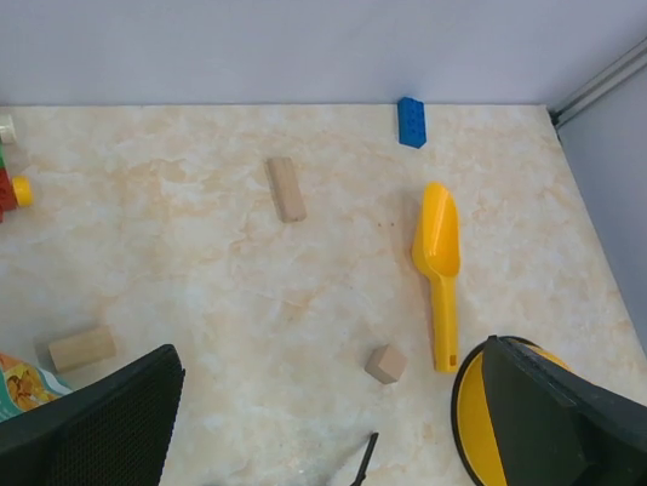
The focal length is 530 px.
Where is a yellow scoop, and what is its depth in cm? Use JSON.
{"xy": [434, 249], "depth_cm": 62.7}
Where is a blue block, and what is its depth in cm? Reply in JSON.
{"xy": [410, 108], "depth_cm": 71.3}
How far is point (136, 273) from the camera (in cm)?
51.0
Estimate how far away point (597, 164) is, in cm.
88.4
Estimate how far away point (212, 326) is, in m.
0.527
